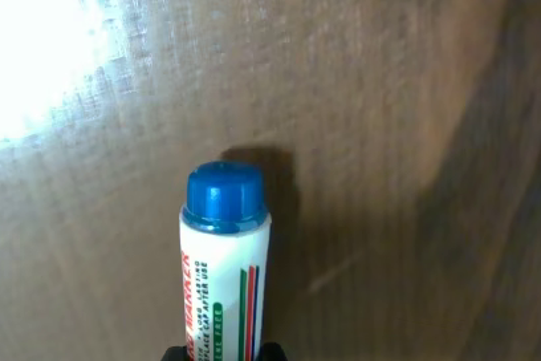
The span of the blue cap from edge to edge is 1.2 centimeters.
The blue cap has a depth from the camera of 6.9 centimeters.
